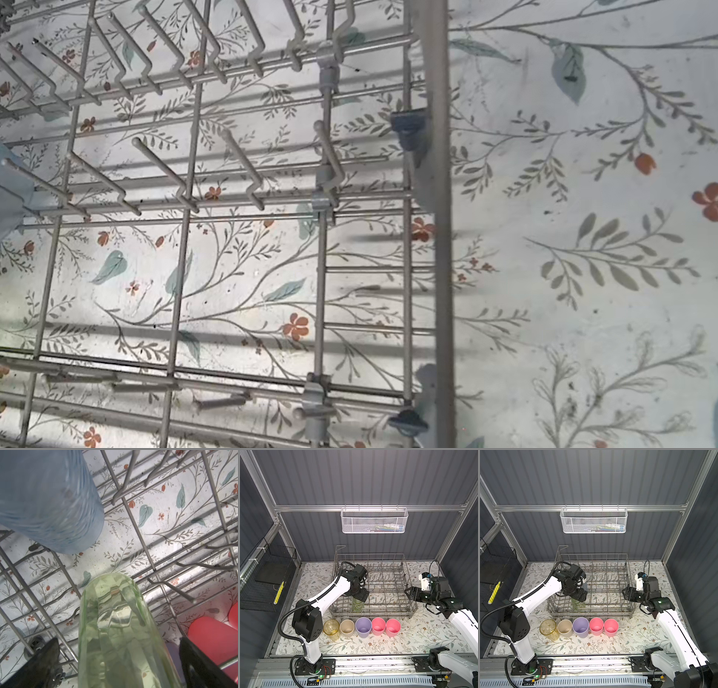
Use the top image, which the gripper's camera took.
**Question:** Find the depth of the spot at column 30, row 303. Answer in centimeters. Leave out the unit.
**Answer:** 34.2

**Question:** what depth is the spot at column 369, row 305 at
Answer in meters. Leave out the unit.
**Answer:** 0.307

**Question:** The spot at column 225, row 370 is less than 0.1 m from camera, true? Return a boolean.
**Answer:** false

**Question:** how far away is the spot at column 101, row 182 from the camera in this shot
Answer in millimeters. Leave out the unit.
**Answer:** 353

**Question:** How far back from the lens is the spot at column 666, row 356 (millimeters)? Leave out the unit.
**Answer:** 283

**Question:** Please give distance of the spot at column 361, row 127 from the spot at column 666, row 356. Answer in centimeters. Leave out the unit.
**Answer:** 18.4

